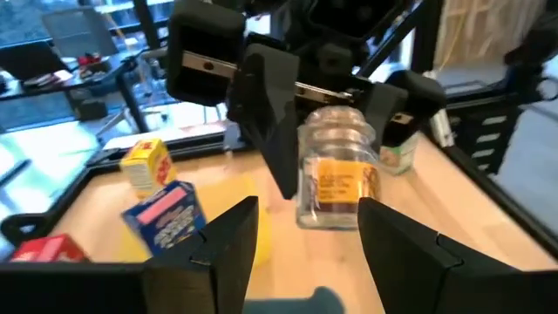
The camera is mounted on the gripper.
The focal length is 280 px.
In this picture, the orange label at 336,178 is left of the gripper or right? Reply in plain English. Compared with the jaws, the orange label at 336,178 is off to the right.
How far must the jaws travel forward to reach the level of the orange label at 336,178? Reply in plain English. In the gripper's forward direction, the gap from the tips to the orange label at 336,178 measures 17 mm.
